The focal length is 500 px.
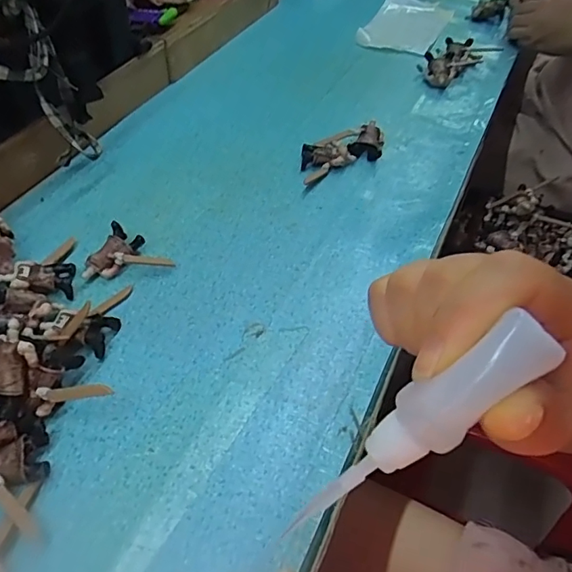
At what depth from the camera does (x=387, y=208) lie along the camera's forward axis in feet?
1.689

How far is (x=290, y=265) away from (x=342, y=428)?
0.164 meters

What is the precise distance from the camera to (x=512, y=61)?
750mm

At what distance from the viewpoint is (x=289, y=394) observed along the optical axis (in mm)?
374

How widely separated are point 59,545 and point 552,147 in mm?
885

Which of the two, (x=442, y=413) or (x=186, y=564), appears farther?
(x=186, y=564)

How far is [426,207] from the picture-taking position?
1.711 ft

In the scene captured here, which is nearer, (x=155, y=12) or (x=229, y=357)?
(x=229, y=357)

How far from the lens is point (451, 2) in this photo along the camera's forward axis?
95.0 cm

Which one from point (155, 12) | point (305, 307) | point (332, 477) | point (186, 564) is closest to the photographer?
point (186, 564)

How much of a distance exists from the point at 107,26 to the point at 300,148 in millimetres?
253

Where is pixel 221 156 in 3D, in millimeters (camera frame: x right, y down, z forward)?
(-75, -151, 584)

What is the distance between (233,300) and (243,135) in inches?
10.53

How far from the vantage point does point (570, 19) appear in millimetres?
760

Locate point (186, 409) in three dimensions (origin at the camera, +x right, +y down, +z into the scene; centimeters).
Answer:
(-7.2, 8.9, 36.3)

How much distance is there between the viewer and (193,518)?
0.313m

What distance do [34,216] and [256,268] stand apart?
9.56 inches

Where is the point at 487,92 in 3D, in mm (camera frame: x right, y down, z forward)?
(277, -266, 700)

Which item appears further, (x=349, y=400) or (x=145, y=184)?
(x=145, y=184)

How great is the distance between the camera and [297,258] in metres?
0.470

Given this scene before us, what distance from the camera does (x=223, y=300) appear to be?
43.5cm

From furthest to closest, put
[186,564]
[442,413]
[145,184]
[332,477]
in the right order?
[145,184]
[332,477]
[186,564]
[442,413]

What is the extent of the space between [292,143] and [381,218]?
17.9cm
